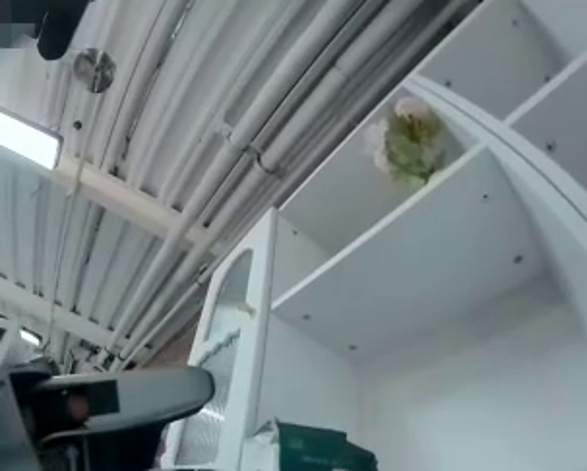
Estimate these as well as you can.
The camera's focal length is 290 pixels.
sensor-to-spot at pixel 20,223 distance: 1.91 m
sensor-to-spot at pixel 310,380 distance: 0.47 m
sensor-to-spot at pixel 155,307 distance: 1.98 m
sensor-to-spot at pixel 142,320 distance: 2.11 m
sensor-to-spot at pixel 419,406 distance: 0.43 m
sensor-to-spot at pixel 124,117 distance: 1.56 m
the spot at pixel 303,92 z distance from camera: 1.31 m
